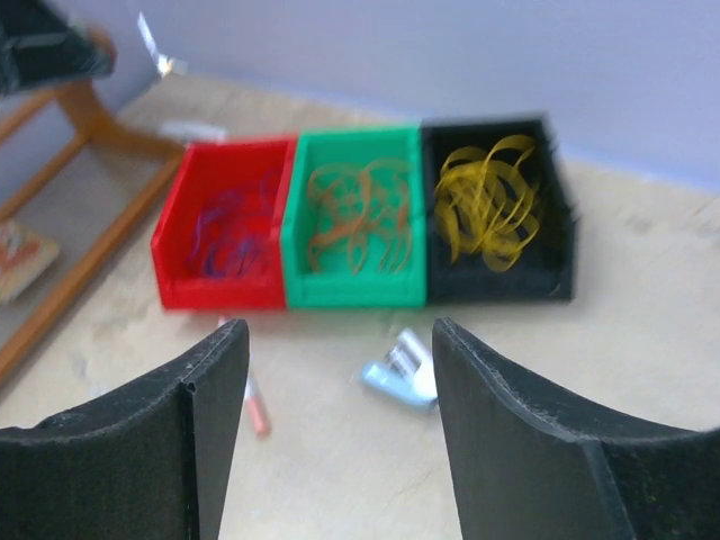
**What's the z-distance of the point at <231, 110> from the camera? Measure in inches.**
27.0

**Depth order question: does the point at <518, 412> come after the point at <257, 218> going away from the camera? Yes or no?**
No.

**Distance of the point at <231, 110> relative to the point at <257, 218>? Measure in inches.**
9.1

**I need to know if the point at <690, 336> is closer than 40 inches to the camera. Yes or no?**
Yes.

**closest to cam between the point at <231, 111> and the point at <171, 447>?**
point at <171, 447>

